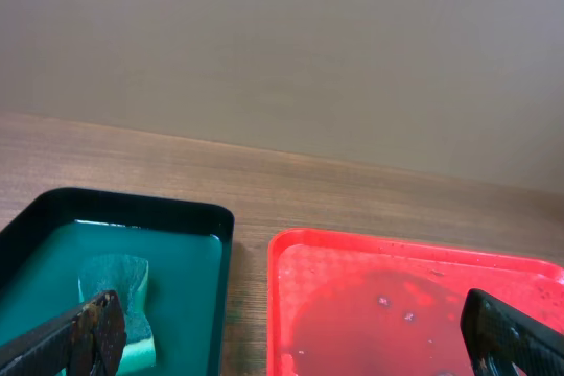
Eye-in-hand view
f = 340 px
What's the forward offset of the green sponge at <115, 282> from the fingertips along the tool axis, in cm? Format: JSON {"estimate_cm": 13.2}
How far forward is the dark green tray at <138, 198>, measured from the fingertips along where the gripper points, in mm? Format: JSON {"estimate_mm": 233}
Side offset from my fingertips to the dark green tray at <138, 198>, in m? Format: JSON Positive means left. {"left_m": 0.158}
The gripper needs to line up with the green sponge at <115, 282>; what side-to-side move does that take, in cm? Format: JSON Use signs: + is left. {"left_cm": 13.7}
